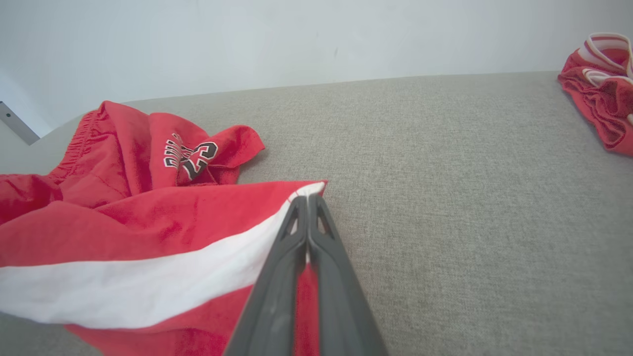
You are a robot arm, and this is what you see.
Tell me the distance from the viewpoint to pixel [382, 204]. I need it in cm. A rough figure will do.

About 17 cm from the camera.

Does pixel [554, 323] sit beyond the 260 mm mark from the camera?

no

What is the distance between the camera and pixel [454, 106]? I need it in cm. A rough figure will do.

It's roughly 25 cm from the lens.

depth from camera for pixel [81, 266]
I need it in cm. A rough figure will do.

It's 13 cm away.

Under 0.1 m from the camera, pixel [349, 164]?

no

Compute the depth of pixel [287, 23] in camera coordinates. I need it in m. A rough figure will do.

The camera is 0.47 m from pixel [287, 23].

